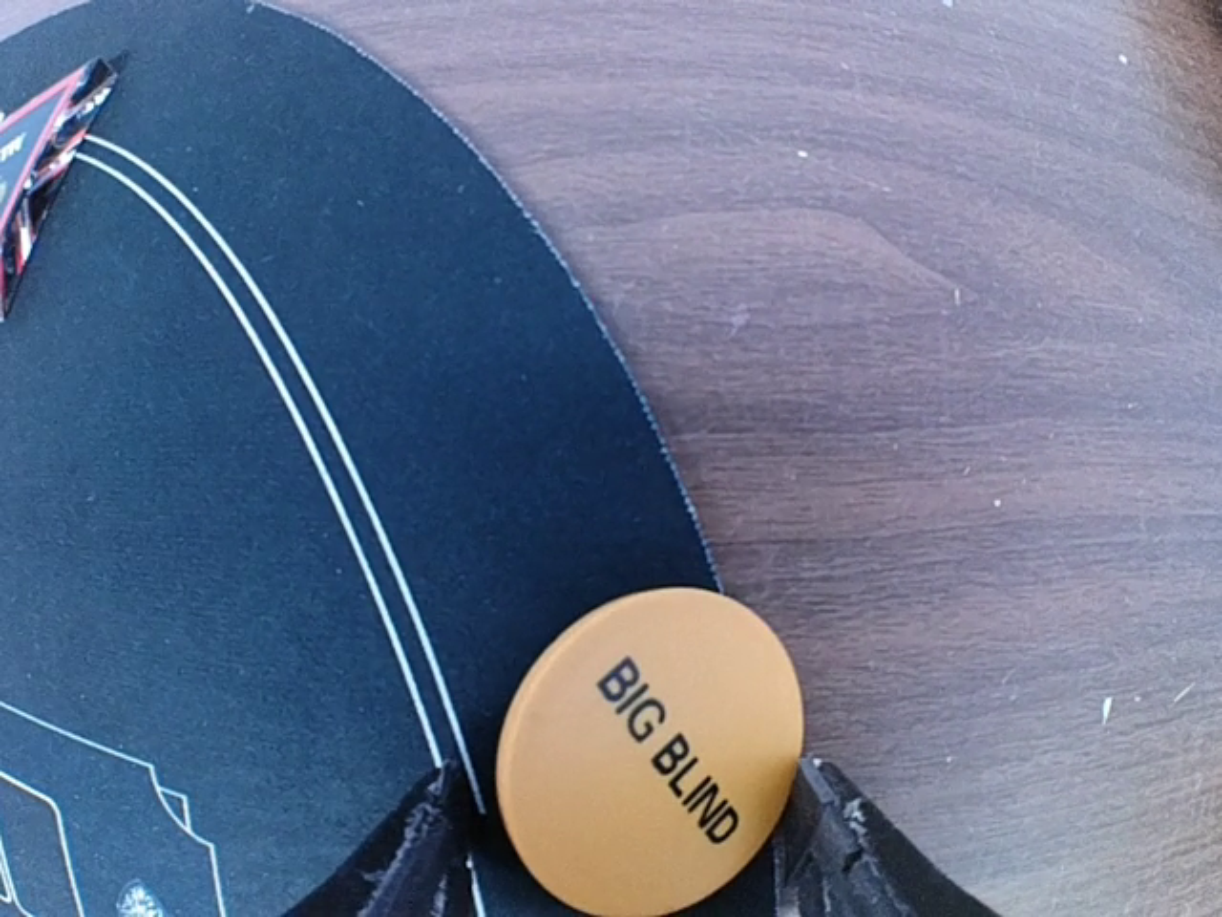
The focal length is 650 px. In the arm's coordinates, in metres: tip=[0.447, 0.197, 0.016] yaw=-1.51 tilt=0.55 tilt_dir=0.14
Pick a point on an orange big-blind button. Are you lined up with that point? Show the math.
Orange big-blind button: at (652, 736)
Spot straight below the gripper: (631, 800)
Error right in the picture ~ 0.004 m
Error up in the picture ~ 0.015 m
Picture right, in the arm's axes = (cos(yaw), sin(yaw)) = (cos(-1.51), sin(-1.51)) = (0.061, -0.998)
Picture up, in the arm's axes = (-sin(yaw), cos(yaw)) = (0.998, 0.061)
Move = error right * picture right + error up * picture up = 0.004 * (0.061, -0.998) + 0.015 * (0.998, 0.061) = (0.015, -0.003) m
Target = tip + move = (0.447, 0.197) + (0.015, -0.003) = (0.462, 0.194) m
Distance to move = sqrt(0.015**2 + (-0.003)**2) = 0.015 m
Lined up (within 0.02 m)? 0.015 < 0.02, so yes
